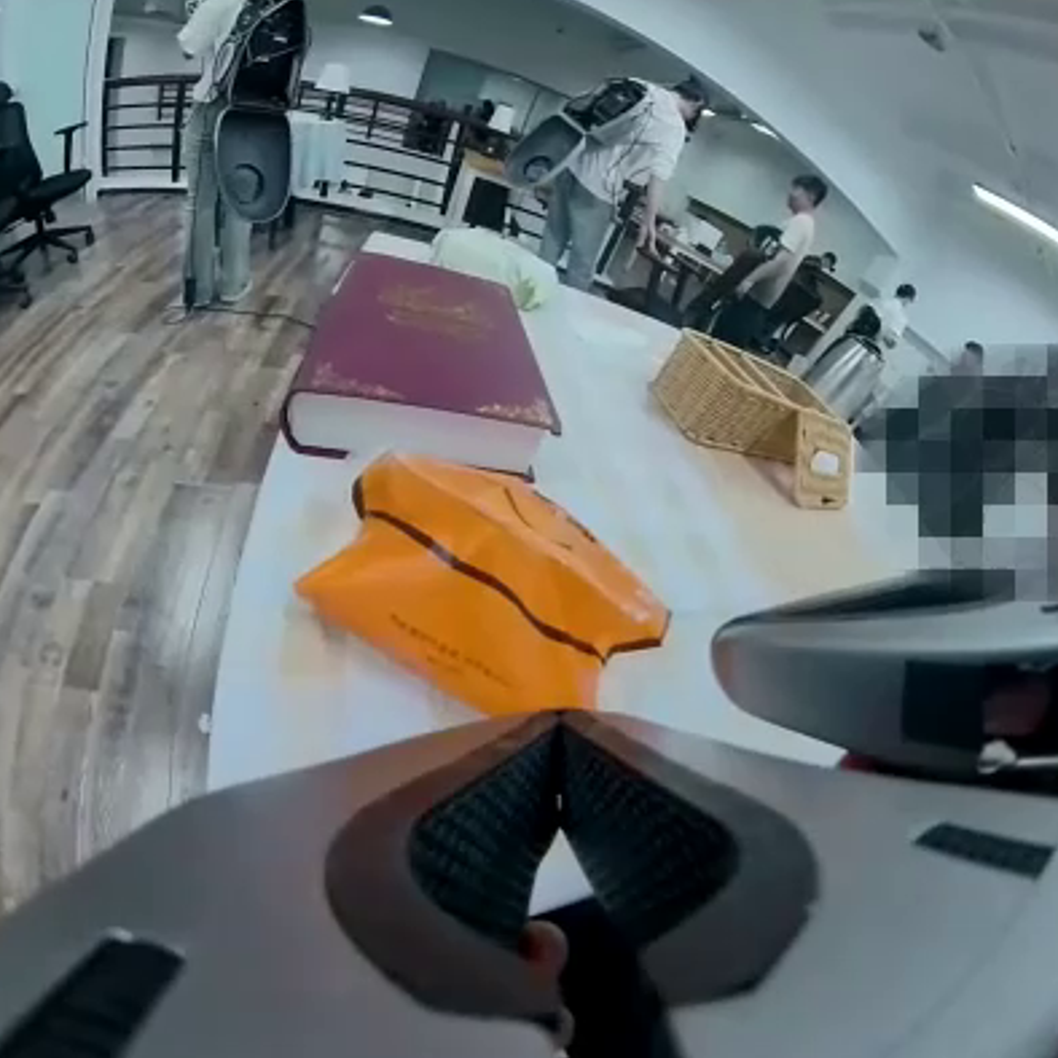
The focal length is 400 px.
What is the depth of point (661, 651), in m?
0.251
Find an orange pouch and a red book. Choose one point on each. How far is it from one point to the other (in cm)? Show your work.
Orange pouch: at (468, 578), depth ≈ 14.9 cm
Red book: at (420, 358), depth ≈ 26.5 cm
Difference in the image plane ≈ 14.8 cm
Depth difference = 26.5 − 14.9 = 11.6 cm
Distance = √(difference in the image plane² + depth difference²) = √(14.8² + 11.6²) = 18.8 cm
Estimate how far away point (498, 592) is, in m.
0.149
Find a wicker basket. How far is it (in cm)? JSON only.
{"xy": [731, 401], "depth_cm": 43.6}
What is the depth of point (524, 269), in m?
0.503
